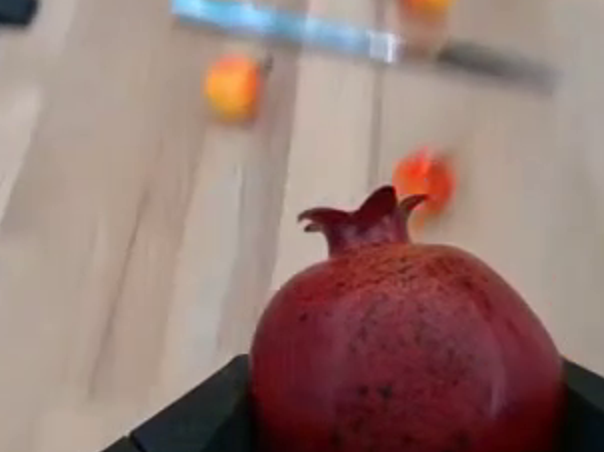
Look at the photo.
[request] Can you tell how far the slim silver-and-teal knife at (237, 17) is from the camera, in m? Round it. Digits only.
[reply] 0.38
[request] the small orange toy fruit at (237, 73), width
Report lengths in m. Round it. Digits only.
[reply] 0.03
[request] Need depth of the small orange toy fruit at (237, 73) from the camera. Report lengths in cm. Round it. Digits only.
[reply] 34
